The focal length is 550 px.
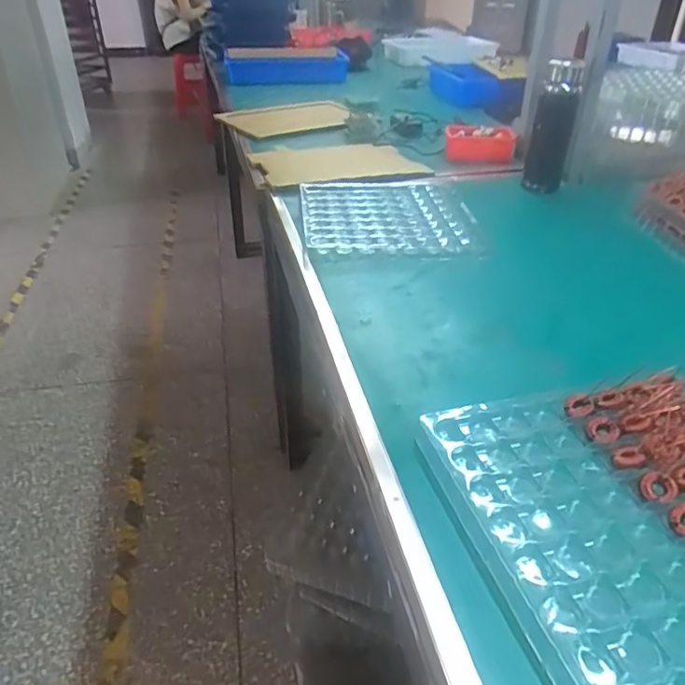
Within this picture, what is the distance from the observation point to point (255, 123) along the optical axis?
1.391m

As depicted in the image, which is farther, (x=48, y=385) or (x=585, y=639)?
(x=48, y=385)

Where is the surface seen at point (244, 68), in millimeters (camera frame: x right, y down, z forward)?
(-326, -907, 1836)

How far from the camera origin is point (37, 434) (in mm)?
1453

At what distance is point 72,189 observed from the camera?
98.49 inches

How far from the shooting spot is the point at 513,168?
3.888 ft

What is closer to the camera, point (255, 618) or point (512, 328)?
point (512, 328)

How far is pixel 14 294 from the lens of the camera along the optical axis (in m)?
1.908

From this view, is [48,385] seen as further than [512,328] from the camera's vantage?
Yes

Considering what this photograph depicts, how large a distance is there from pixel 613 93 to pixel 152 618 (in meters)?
1.392

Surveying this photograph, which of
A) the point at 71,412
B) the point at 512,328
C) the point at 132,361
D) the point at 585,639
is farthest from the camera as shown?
the point at 132,361

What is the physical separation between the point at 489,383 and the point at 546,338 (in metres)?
0.141

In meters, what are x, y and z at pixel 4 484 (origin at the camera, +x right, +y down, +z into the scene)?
(-0.798, 0.336, 1.308)

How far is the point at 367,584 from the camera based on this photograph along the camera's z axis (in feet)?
2.637

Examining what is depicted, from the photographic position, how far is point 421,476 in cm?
49.9

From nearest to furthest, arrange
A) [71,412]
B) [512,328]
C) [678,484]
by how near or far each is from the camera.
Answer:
1. [678,484]
2. [512,328]
3. [71,412]

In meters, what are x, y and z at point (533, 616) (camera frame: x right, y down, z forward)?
(0.125, 0.179, 0.363)

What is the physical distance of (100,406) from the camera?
1.574 meters

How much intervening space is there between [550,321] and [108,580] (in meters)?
1.004

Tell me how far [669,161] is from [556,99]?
1.048 feet

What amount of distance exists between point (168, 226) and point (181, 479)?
1.438m

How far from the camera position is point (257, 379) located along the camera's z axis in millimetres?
1582

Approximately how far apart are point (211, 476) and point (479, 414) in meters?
0.985
